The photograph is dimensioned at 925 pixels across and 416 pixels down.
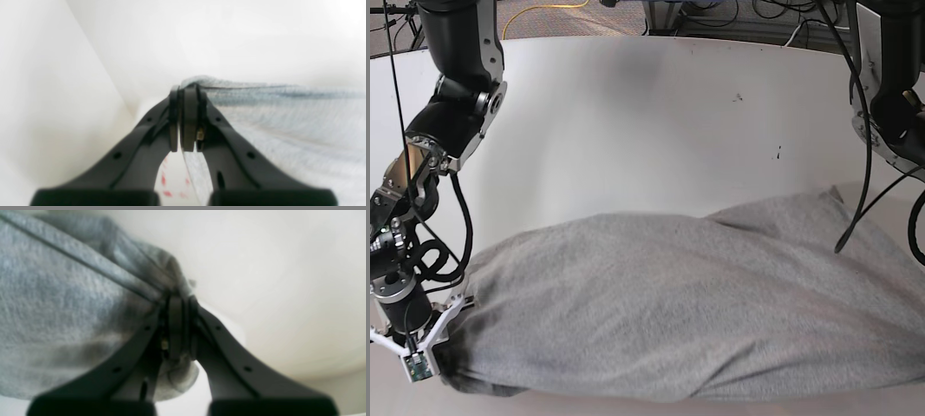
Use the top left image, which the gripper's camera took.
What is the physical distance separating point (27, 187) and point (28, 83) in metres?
0.28

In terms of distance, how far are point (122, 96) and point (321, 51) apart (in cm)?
79.8

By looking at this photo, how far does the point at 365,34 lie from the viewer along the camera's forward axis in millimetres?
453

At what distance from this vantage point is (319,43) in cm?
49.1

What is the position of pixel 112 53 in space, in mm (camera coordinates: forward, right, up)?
(603, -285, 197)

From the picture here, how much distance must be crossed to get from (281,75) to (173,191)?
552 millimetres

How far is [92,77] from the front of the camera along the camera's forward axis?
1.943ft

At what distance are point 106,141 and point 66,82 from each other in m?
0.27

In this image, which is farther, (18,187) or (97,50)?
(97,50)

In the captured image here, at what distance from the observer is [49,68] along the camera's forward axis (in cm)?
45.9

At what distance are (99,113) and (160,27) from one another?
15.94 inches

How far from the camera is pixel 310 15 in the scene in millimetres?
445

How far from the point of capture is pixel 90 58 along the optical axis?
1.925 ft

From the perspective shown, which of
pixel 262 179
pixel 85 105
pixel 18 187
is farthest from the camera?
pixel 85 105

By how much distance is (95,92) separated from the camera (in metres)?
0.60

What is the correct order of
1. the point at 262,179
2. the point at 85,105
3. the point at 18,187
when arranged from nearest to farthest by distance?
the point at 262,179, the point at 18,187, the point at 85,105

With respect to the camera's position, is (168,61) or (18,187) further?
(168,61)

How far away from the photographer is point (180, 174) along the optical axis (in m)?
0.48

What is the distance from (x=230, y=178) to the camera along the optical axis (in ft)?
0.23

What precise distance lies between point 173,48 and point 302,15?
1.323 feet

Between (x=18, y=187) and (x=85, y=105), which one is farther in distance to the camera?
(x=85, y=105)

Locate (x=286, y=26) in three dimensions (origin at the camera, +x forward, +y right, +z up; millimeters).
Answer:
(471, 308, 240)

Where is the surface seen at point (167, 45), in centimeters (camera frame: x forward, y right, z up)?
(55.6, -6.6, 21.1)
